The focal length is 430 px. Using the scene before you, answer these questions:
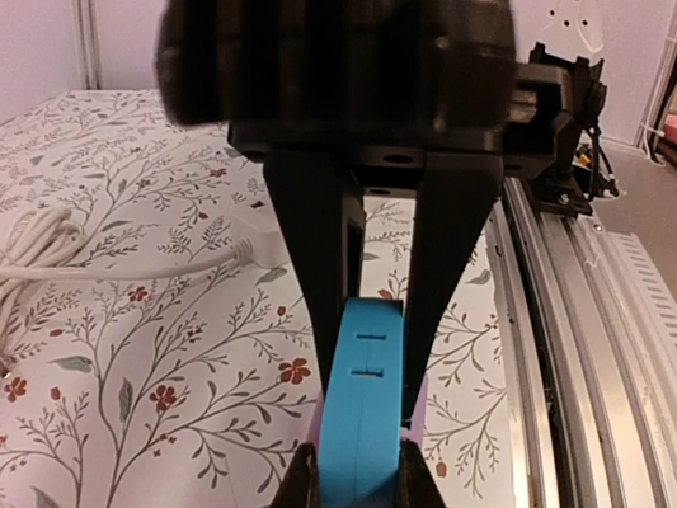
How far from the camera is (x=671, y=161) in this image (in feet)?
1.843

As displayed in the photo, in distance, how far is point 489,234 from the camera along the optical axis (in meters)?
0.367

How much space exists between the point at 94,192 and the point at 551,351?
41.5 centimetres

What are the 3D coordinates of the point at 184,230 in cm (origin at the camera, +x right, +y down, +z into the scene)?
(-12.3, -1.8, 33.3)

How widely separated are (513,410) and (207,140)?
0.424 metres

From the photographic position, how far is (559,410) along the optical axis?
0.742ft

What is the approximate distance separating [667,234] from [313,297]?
17.60 inches

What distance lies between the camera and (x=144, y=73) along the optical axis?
2.313ft

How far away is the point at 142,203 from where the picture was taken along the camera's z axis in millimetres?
362

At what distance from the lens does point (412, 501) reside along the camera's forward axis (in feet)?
0.229

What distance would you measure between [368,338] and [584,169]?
50.4cm

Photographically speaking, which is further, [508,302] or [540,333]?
[508,302]

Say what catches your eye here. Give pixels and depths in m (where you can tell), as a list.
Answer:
- blue block (362, 429): 0.082 m
- purple strip (417, 417)

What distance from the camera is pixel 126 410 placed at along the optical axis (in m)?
0.201

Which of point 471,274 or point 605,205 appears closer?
point 471,274

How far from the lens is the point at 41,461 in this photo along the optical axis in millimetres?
168

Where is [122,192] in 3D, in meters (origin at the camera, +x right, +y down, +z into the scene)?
(-0.206, -0.057, 0.376)

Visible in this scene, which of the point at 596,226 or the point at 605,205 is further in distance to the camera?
the point at 605,205
